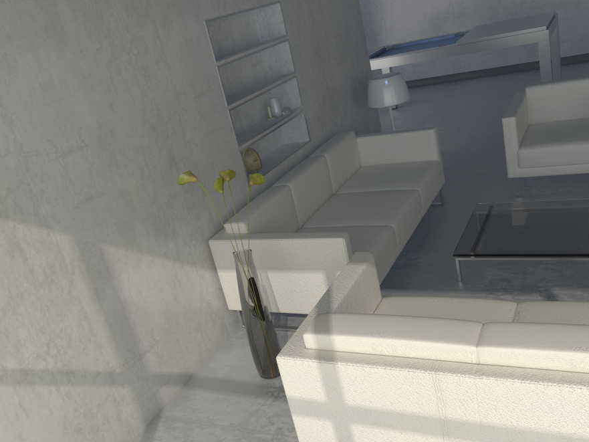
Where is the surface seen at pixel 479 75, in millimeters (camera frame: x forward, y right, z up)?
(8577, 2634, 2082)

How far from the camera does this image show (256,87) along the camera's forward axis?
389 cm

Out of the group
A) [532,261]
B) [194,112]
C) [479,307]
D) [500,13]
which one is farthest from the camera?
[500,13]

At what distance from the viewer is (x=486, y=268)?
136 inches

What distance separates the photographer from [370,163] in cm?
458

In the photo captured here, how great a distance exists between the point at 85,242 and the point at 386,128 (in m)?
5.12

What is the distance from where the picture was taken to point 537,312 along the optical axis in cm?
228

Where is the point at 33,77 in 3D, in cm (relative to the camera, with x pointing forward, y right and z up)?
(229, -102, 56)

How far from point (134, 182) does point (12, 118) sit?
0.67 meters

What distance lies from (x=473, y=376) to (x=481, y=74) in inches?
300

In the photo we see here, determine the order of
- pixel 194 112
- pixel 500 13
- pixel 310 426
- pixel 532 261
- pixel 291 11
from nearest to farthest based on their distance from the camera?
pixel 310 426 → pixel 194 112 → pixel 532 261 → pixel 291 11 → pixel 500 13

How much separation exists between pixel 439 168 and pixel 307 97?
3.56ft

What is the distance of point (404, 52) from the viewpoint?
6.94m

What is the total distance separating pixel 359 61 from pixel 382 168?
135 centimetres

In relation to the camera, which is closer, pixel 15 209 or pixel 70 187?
pixel 15 209

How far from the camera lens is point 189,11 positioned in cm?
316

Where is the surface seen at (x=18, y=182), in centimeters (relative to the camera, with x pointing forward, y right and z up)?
(221, -104, 14)

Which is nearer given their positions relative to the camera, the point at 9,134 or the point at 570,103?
the point at 9,134

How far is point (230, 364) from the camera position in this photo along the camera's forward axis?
3.10m

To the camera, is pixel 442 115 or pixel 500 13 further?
pixel 500 13

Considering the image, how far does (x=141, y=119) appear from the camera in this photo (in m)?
2.81

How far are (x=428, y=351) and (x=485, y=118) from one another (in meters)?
5.22

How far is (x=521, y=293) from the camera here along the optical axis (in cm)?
313
